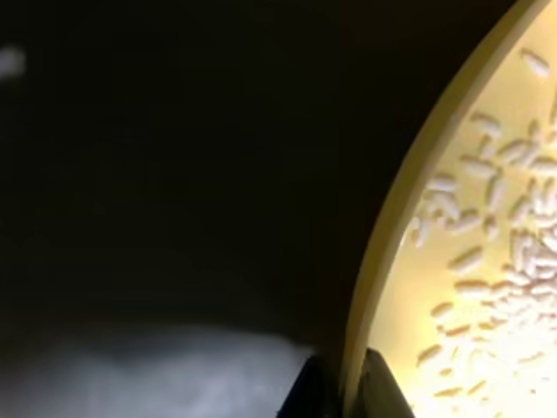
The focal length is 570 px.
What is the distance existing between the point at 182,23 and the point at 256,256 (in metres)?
0.040

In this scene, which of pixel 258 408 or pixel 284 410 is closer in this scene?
pixel 284 410

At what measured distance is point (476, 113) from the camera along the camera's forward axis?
0.093 metres

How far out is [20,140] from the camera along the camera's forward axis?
8.8 centimetres

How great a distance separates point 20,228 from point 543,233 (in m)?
0.089

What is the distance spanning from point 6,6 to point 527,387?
0.111 m

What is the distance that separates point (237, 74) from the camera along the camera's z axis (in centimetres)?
9.2

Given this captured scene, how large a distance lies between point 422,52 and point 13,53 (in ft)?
0.210

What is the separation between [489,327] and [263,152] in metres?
0.053

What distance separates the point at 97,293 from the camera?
9.8cm

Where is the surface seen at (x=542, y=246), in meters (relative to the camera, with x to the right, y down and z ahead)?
(0.049, 0.007, 0.102)

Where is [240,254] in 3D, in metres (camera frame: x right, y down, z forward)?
(-0.006, 0.008, 0.101)

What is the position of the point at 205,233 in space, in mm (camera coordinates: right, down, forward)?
(-12, 4, 99)

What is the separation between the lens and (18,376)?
0.330ft

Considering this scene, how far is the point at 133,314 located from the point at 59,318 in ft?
0.038

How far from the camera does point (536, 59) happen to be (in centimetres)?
9.2

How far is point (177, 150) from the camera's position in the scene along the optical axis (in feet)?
0.307

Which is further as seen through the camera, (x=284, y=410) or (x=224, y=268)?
(x=224, y=268)

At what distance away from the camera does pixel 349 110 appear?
0.320ft

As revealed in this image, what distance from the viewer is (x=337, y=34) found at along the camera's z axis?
9.3 cm
